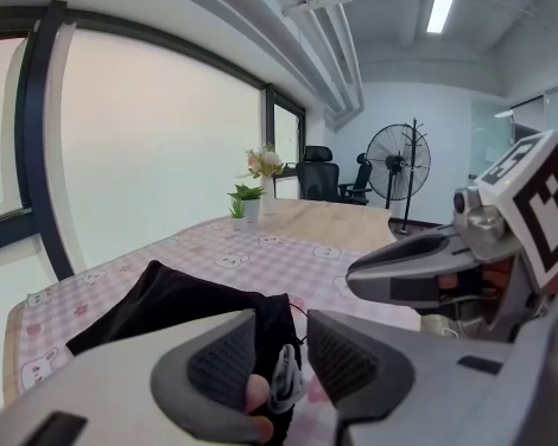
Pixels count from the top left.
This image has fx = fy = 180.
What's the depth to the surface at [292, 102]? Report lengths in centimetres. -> about 194.9 centimetres
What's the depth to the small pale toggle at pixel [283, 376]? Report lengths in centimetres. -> about 14.2 centimetres
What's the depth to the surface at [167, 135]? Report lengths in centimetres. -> about 86.9 centimetres
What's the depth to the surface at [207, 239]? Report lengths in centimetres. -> about 58.8 centimetres
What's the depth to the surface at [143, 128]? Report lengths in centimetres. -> about 73.4 centimetres
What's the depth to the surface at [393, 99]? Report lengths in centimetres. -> about 243.5 centimetres
